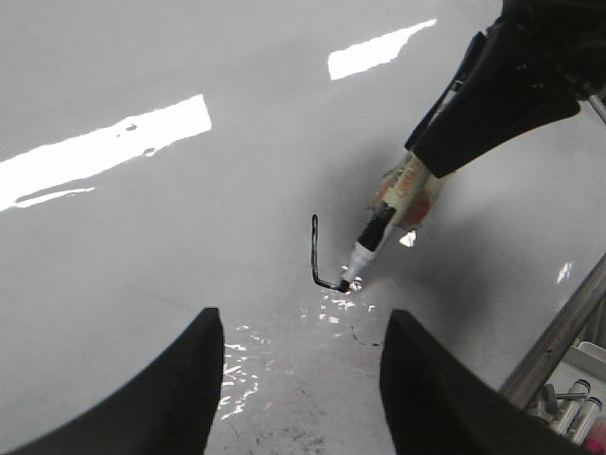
Quick one: depth of the spot at (x=341, y=206)?
30.1 centimetres or so.

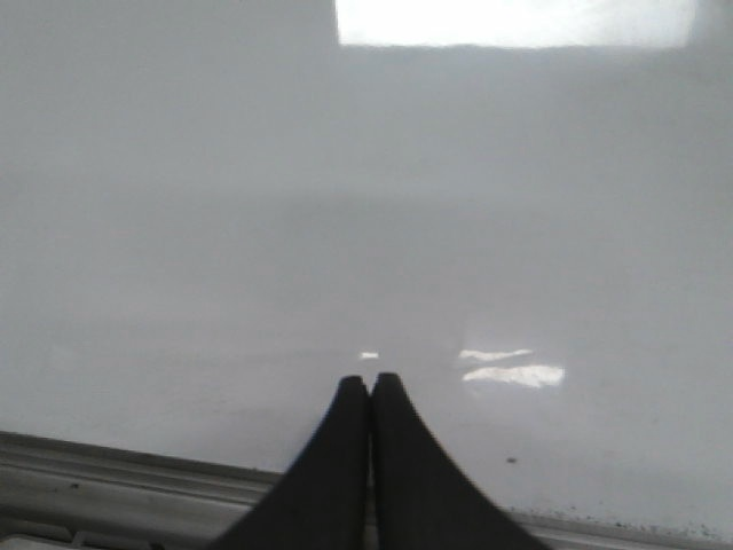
Quick one: depth of the spot at (x=346, y=409)?
9.6 centimetres or so.

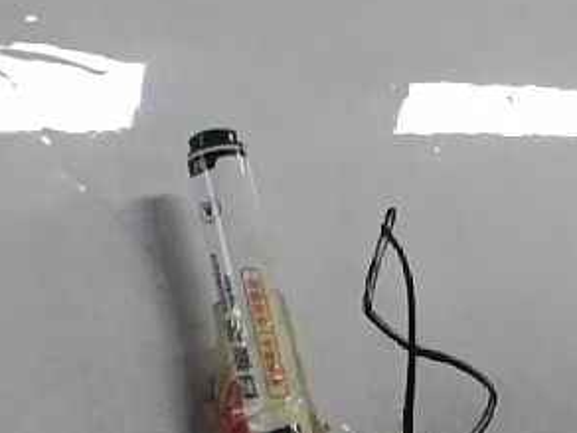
Quick one: depth of the spot at (x=58, y=339)?
24.3 centimetres or so.

